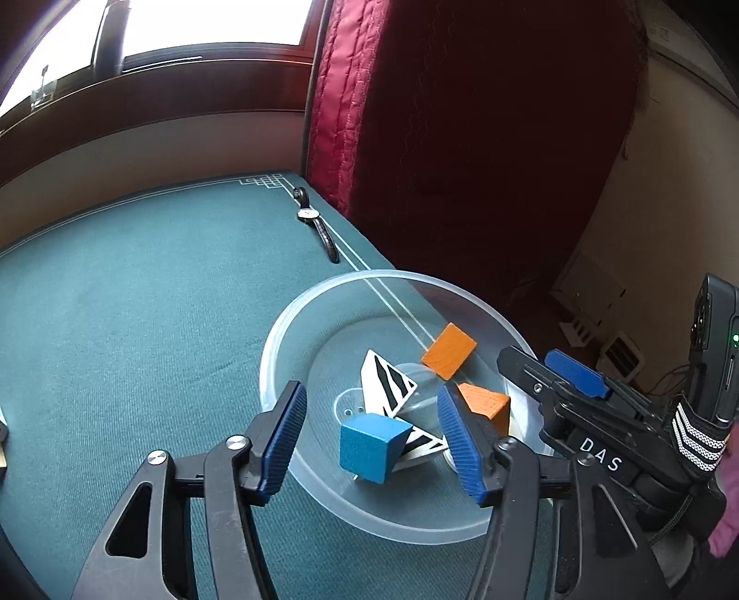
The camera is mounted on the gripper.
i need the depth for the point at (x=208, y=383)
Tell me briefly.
Approximately 179 mm.
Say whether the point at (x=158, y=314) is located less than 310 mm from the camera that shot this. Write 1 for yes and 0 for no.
1
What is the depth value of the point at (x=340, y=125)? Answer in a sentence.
I'd say 348 mm.
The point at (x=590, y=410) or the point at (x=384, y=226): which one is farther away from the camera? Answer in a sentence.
That's the point at (x=384, y=226).
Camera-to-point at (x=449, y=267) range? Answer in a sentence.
It's about 621 mm away.
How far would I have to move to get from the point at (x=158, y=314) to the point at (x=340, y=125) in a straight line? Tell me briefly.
343 mm
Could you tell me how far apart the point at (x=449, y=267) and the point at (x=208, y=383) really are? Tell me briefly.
554 mm or so.
